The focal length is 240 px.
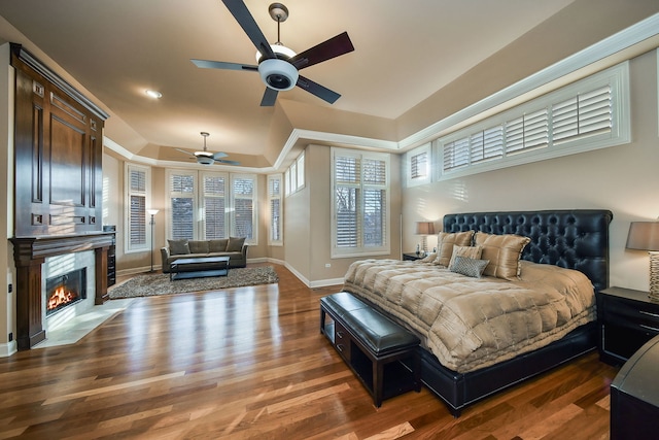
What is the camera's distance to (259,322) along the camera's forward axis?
3242 mm

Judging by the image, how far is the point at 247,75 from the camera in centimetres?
343

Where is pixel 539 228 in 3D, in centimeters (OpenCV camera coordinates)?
(264, 10, 300)

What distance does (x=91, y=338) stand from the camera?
9.31ft

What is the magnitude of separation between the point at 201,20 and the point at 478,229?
4509 millimetres

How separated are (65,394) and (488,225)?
4.99 meters

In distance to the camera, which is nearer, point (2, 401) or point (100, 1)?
point (2, 401)

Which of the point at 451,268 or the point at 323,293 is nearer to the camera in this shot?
the point at 451,268

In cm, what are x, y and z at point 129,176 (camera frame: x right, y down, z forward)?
(-535, -116, 637)

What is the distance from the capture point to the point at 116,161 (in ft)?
19.9

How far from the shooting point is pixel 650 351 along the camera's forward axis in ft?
3.43

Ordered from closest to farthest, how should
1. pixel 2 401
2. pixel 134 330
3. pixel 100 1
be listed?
1. pixel 2 401
2. pixel 100 1
3. pixel 134 330

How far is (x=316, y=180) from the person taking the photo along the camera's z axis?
4914 mm

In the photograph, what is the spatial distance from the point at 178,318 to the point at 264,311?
117 cm

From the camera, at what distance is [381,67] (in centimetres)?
335

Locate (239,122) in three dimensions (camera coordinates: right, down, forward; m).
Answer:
(-1.93, -2.10, 5.11)

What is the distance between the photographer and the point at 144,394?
1.91 meters

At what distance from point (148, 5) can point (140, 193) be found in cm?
576

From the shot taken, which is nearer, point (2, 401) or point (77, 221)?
point (2, 401)

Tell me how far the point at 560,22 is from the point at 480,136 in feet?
4.95

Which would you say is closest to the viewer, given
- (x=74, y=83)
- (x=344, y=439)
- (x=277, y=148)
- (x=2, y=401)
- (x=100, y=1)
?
(x=344, y=439)

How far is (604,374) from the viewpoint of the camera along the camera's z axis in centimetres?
207

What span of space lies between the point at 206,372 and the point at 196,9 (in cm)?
350
